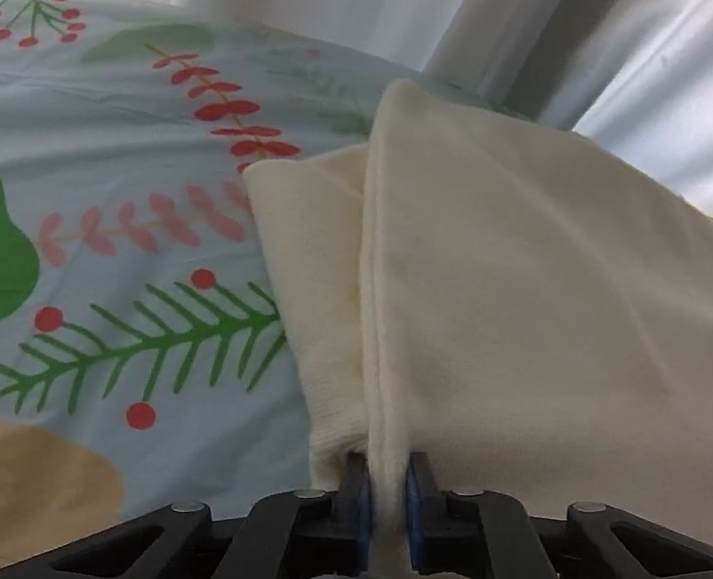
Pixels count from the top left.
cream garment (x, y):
(567, 303)
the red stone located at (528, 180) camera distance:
can't see any red stone
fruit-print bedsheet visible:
1
